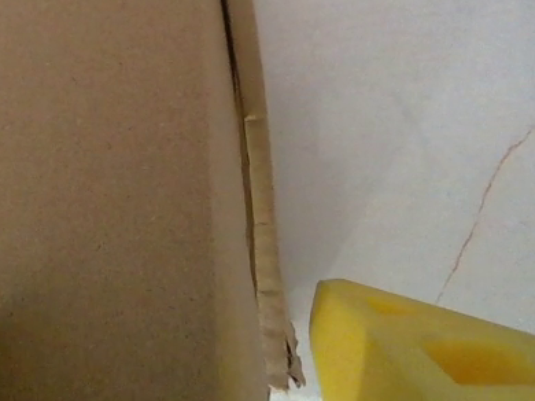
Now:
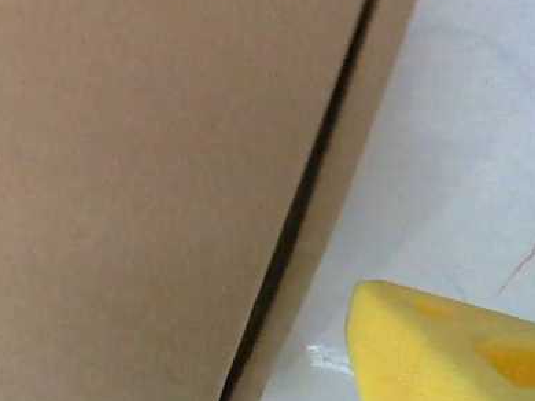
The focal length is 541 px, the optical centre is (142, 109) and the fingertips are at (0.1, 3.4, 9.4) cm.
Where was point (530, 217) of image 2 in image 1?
[448, 227]
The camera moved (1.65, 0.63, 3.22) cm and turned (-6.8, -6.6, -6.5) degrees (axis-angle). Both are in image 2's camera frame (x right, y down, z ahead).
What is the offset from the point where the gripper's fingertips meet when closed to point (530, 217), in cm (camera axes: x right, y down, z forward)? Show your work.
Match in image 1: (448, 227)
Lens distortion: too large to triangulate
Depth ≈ 16.0 cm
Right of the camera = (x - centre x) * depth / focal length = (530 - 142) * 16.0 / 541 = 11.5 cm
Down from the camera = (y - centre y) * depth / focal length = (217 - 109) * 16.0 / 541 = 3.2 cm
Offset = (right, down, depth) - fingertips = (11.5, 3.2, 16.0) - (0.1, 3.4, 9.4) = (11.4, -0.2, 6.6) cm
Is that point where the fingertips would close? no
